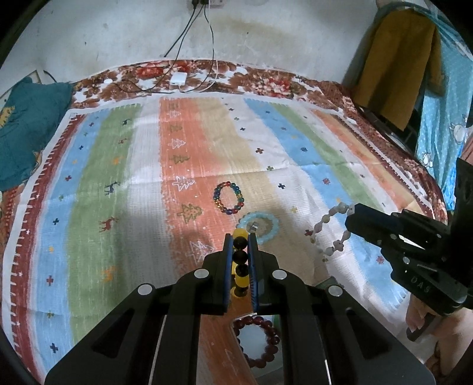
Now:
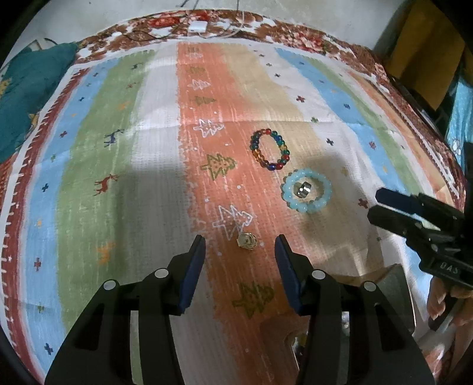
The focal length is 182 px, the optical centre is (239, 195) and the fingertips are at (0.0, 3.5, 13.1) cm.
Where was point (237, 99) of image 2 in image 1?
[206, 155]
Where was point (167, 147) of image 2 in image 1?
[152, 198]
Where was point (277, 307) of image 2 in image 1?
[235, 313]
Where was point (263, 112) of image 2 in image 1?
[226, 166]
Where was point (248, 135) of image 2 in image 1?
[213, 188]
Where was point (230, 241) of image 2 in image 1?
[198, 265]
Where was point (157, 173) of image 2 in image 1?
[146, 218]
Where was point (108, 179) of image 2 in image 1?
[110, 220]
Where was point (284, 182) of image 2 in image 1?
[239, 223]
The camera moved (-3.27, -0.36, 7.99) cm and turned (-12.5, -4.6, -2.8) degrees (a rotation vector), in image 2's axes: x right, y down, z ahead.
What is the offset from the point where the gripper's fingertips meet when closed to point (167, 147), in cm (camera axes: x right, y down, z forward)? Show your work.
Match in image 1: (152, 198)
Lens distortion: small
Without the rotation = (152, 198) rotated by (12.5, 4.6, 2.8) degrees = (169, 154)
Disparity in y = 154 - 147 = 7 px, too small to triangulate
Estimated depth ~ 21.3 cm
Right of the camera ~ -9.3 cm
Down from the camera ~ -6.1 cm
Offset = (right, down, depth) - fingertips = (-9.3, -6.1, 21.3) - (0.0, 3.5, 13.1) = (-9.3, -9.6, 8.2) cm
Between the fingers? no
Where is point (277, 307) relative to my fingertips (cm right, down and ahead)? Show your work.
Match in image 1: (235, 313)
Lens distortion: too large to triangulate
Estimated depth ~ 15.2 cm
Right of the camera ~ 3.7 cm
Down from the camera ~ 10.9 cm
Offset = (right, down, depth) - fingertips = (3.7, 10.9, 15.2) - (0.0, 3.5, 13.1) = (3.7, 7.4, 2.1) cm
Between the fingers? no
